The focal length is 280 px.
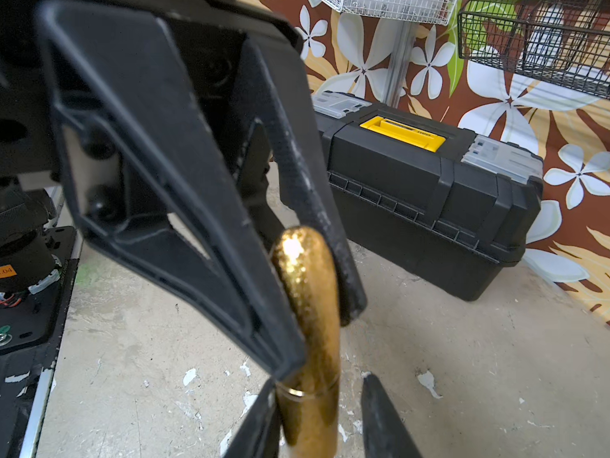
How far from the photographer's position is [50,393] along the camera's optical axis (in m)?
0.29

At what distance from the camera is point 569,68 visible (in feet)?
1.37

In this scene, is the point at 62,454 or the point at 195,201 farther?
the point at 62,454

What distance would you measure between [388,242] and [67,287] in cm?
46.0

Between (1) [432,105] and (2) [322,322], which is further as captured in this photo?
(1) [432,105]

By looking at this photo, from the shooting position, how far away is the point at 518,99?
0.50 meters

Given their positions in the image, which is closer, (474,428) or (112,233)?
(112,233)

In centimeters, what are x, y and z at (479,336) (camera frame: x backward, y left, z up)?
(-37.3, -24.6, -14.1)

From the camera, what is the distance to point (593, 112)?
40.9 centimetres

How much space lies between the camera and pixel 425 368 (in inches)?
13.10

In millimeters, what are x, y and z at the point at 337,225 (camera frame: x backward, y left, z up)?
(-77, -9, 1)

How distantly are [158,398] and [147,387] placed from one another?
0.73 inches

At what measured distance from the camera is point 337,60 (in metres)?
0.68

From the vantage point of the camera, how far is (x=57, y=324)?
13.59 inches

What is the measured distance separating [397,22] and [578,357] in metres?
0.74

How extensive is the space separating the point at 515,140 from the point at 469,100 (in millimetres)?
133

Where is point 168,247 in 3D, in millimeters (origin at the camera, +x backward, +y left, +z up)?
(-86, 41, -5)

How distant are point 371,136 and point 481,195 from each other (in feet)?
0.54

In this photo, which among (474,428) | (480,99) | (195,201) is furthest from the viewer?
(480,99)

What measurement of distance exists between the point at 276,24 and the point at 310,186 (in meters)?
0.07

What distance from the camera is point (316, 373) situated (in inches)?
2.80

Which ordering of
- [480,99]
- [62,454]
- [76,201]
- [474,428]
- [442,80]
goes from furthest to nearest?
[442,80]
[480,99]
[474,428]
[62,454]
[76,201]

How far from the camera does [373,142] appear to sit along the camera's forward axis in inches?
15.68
